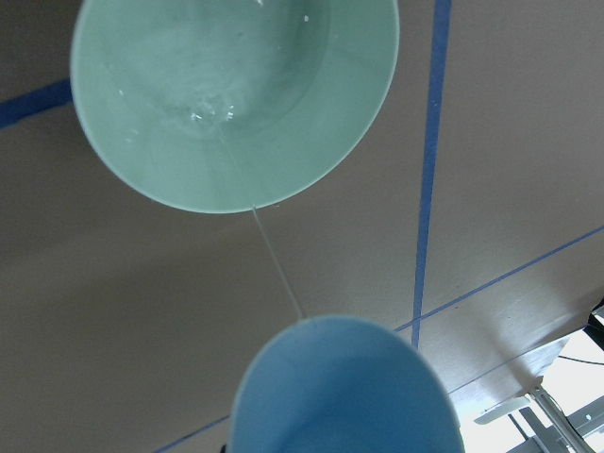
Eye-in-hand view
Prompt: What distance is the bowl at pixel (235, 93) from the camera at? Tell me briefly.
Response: 20.1 centimeters or so.

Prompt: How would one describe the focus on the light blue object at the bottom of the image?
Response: Soft and somewhat blurred.

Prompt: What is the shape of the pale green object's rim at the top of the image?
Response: The rim is rounded, forming a smooth curve.

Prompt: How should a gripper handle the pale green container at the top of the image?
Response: Grip the rim gently and keep it level.

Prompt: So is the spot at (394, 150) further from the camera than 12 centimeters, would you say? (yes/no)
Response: yes

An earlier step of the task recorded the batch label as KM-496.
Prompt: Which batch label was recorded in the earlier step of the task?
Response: The recorded batch label was KM-496.

